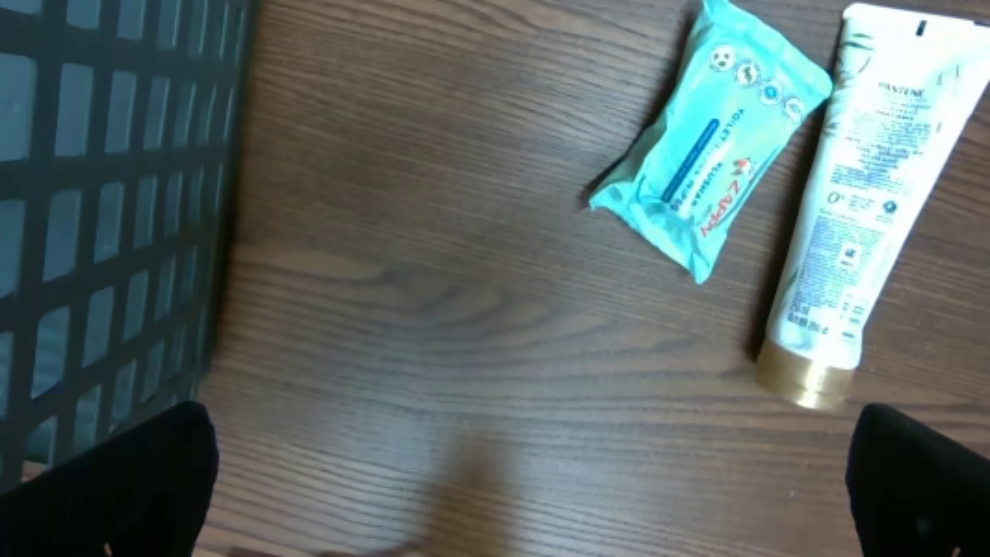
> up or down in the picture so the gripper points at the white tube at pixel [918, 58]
The gripper should go up.
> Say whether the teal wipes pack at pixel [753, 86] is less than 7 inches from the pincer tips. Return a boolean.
False
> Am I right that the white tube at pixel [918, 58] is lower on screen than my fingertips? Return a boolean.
False.
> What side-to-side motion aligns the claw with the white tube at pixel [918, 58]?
Just about 8.3 inches to the right.
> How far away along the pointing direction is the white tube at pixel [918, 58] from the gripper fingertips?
10.0 inches.
